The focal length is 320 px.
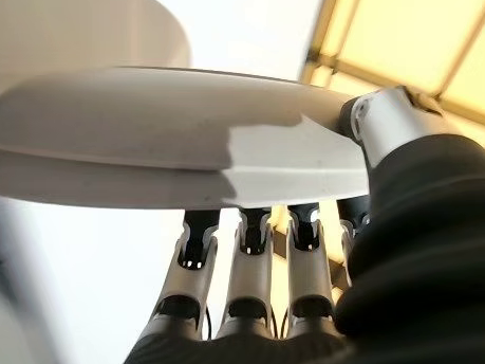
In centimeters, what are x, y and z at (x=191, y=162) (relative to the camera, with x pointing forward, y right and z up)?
(10.8, -1.7, 0.6)

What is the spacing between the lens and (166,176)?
11.1 cm

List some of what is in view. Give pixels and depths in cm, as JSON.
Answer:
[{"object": "plate", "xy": [152, 144], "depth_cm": 10.9}]

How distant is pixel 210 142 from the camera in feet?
0.354

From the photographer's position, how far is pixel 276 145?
0.354 feet

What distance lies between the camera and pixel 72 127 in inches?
4.39

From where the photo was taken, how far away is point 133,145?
109 mm

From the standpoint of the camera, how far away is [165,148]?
0.108 meters

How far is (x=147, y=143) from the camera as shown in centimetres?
10.9

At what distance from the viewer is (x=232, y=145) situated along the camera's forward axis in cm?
10.8
